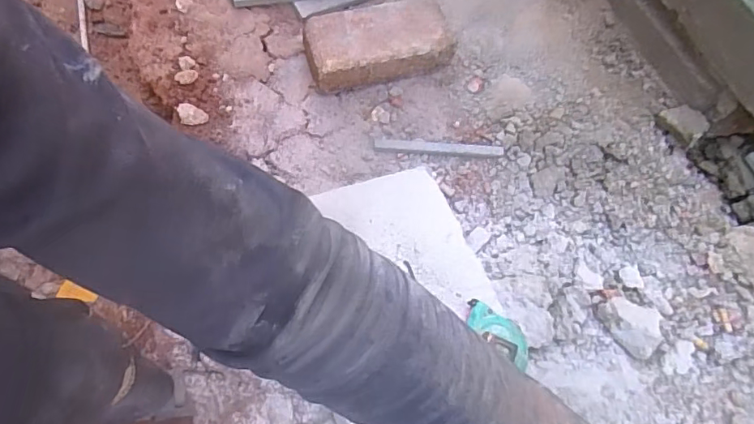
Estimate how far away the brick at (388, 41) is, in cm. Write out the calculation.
Endpoints: (306, 58), (449, 28)
Physical span ≈ 21.8 cm
Apparent span = √((449 - 306)² + (58 - 28)²) = 146 px
Focal length ≈ 500 px
Depth = focal length × physical span / apparent span = 500 × 21.8 / 146 = 74.7 cm
